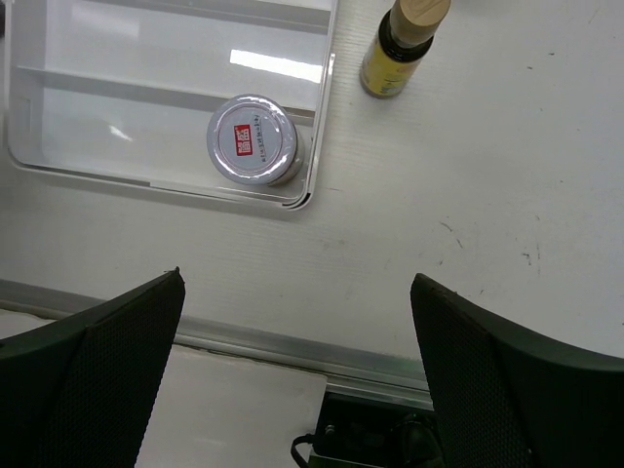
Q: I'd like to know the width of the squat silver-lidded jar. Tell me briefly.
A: Close to 6.5 centimeters.
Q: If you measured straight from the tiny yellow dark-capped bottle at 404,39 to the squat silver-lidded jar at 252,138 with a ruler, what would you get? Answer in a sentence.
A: They're about 11.4 centimeters apart.
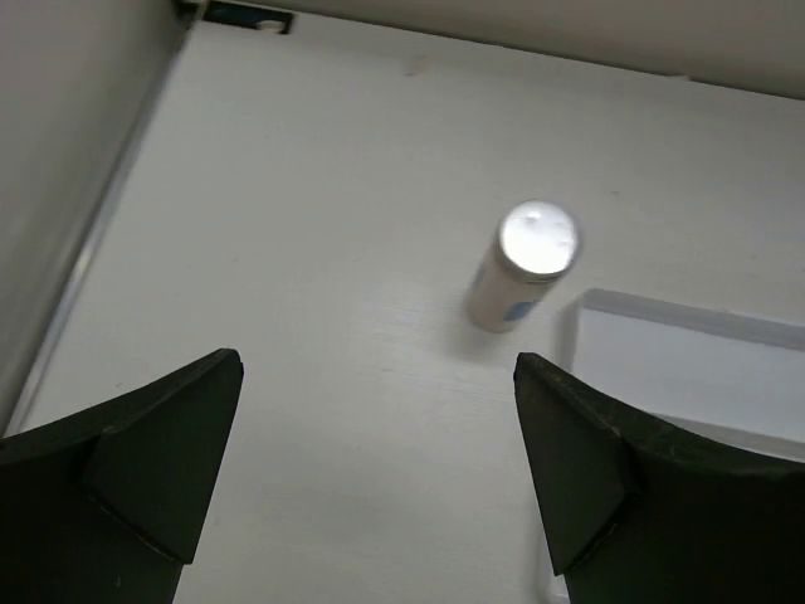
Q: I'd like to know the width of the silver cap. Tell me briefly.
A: Close to 5.4 centimeters.
